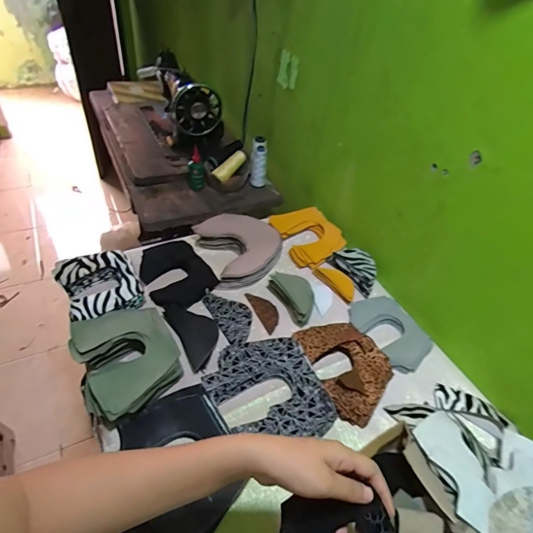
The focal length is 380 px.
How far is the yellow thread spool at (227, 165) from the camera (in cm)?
103.5
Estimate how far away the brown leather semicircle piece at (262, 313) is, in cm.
76.0
